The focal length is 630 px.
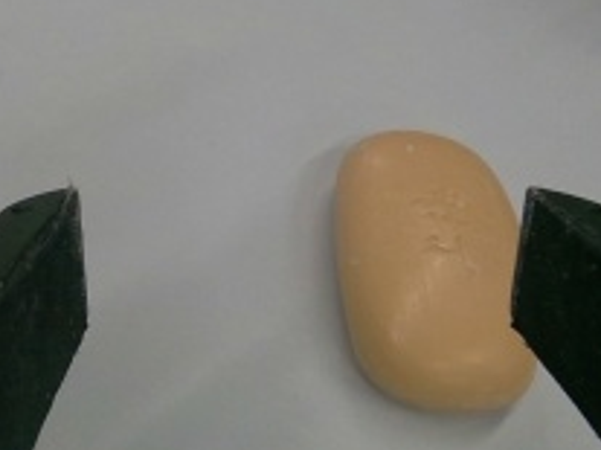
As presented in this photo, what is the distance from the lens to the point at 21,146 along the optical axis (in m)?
0.20

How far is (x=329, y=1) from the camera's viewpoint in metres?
0.27

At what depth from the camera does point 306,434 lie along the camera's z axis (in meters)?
0.17

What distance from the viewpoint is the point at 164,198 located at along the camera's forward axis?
199 mm

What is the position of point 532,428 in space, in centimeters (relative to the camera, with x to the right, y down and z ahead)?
(6.3, 5.6, 18.3)

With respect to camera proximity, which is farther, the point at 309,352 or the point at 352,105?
the point at 352,105

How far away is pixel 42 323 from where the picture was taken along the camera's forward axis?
0.259 ft

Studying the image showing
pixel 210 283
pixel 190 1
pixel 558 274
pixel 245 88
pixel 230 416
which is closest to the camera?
pixel 558 274

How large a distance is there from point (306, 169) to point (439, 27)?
0.352 feet

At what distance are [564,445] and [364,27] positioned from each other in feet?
0.57

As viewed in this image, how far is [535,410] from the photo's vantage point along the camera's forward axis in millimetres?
186

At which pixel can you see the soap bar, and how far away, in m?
(425, 268), 0.175 m

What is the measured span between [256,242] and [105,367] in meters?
0.06

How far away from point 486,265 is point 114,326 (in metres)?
0.10

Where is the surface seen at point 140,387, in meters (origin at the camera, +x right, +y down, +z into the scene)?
(-0.042, 0.043, 0.164)

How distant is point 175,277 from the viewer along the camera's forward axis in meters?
0.18

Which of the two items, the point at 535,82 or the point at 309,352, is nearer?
the point at 309,352

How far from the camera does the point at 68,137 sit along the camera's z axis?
0.20 meters
